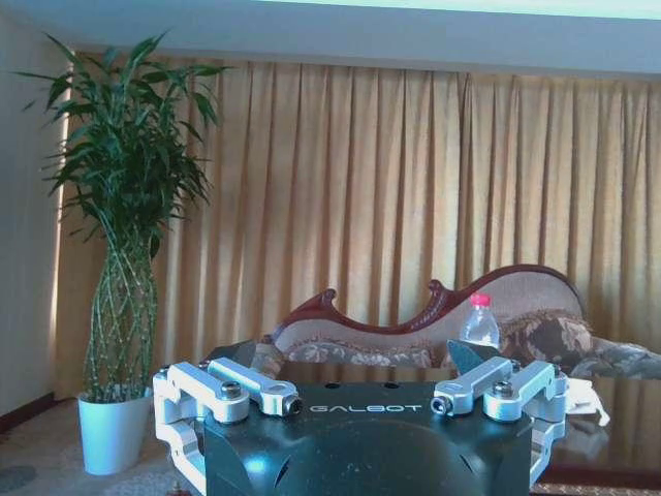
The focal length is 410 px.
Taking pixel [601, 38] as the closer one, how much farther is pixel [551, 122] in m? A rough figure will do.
0.6 metres
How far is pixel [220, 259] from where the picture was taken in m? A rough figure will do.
2.7 metres
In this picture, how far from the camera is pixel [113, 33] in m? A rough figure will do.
2.3 metres
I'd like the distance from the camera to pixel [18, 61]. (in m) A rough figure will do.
2.3 metres
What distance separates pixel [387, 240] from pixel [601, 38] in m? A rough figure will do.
1.6 metres
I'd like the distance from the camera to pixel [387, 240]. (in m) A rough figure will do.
2.7 metres
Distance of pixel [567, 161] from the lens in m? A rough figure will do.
2.8 metres
